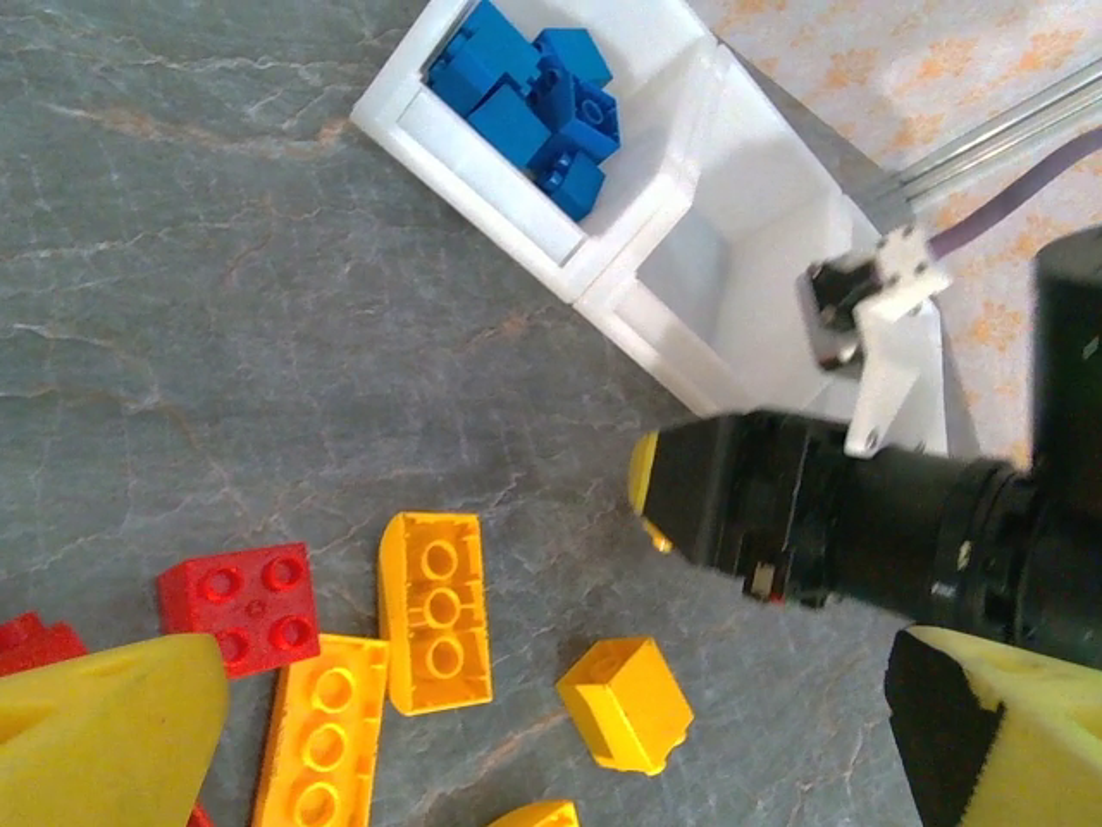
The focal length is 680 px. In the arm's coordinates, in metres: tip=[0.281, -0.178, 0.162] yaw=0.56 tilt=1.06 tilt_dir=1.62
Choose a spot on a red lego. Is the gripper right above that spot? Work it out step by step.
Red lego: at (250, 598)
Where the gripper would land: (268, 687)
Gap right in the image ≈ -0.008 m
Gap up in the image ≈ 0.021 m
Image right, in the arm's axes = (cos(yaw), sin(yaw)) = (cos(0.56), sin(0.56)) = (0.847, 0.531)
Image up, in the arm's axes = (-sin(yaw), cos(yaw)) = (-0.531, 0.847)
Move = gap right · image right + gap up · image up = -0.008 · (0.847, 0.531) + 0.021 · (-0.531, 0.847) = (-0.018, 0.014) m
Target = tip + move = (0.281, -0.178) + (-0.018, 0.014) = (0.263, -0.164) m
Distance to move = √((-0.018)² + 0.014²) = 0.023 m
Lined up (within 0.02 m)? 0.023 ≥ 0.02, so no
